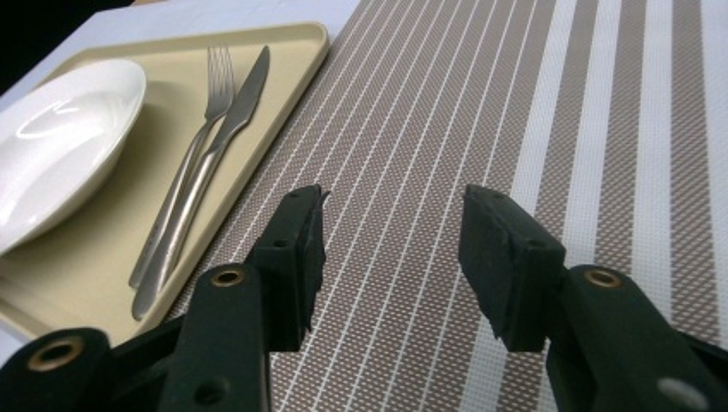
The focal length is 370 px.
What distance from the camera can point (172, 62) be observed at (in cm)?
36.0

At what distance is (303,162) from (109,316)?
133mm

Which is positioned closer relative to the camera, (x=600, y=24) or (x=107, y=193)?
(x=600, y=24)

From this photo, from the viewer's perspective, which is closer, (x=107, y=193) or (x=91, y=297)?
(x=91, y=297)

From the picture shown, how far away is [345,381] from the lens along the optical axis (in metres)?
0.141

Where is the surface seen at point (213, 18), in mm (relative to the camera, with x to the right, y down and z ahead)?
(-161, -203, 401)

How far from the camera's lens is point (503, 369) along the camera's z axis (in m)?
0.127

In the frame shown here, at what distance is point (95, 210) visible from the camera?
25.9 centimetres

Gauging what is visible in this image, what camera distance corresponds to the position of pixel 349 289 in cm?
16.3

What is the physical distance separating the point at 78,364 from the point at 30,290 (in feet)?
0.809

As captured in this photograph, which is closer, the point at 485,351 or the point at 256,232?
the point at 485,351

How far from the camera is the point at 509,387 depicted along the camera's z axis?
123 millimetres

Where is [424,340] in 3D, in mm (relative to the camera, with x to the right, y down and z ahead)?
(23, 51, 140)

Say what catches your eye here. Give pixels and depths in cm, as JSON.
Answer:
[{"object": "fork", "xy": [212, 88], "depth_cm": 29.4}]

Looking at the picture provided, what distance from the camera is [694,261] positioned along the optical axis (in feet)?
0.416

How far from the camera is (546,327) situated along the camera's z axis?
0.071 meters

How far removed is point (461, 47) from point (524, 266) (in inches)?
7.81
